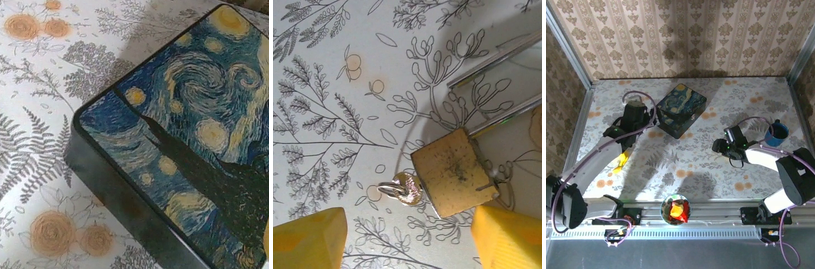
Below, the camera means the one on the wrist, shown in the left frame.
The remaining forward travel before the fingers are even with the starry-night box located at [220, 135] is 15.8 cm.
To grasp the starry-night box located at [220, 135], the jaws have to slide right.
